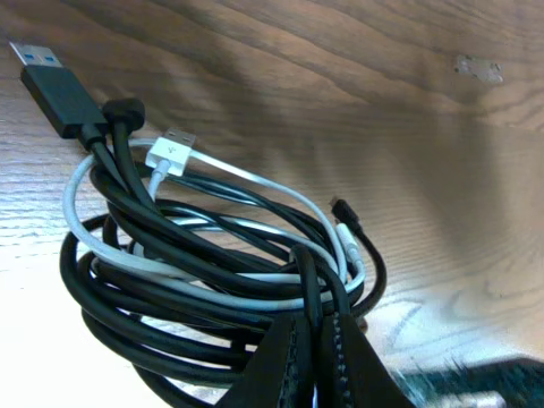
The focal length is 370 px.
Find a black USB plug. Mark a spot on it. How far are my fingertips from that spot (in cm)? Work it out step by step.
Where the fingertips would meet: pixel (313, 334), depth ≈ 9.5 cm
Black USB plug: pixel (62, 100), depth ≈ 11.5 cm
Ahead = object depth - fingertip depth = 11.5 - 9.5 = 2.0 cm
Right of the fingertips ≈ -7.9 cm
Down from the fingertips ≈ -6.7 cm
Total distance = √(ahead² + right² + down²) = √(2.0² + (-7.9)² + (-6.7)²) = 10.5 cm
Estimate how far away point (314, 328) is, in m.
0.089
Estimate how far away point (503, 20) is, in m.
0.333
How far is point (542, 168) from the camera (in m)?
0.466
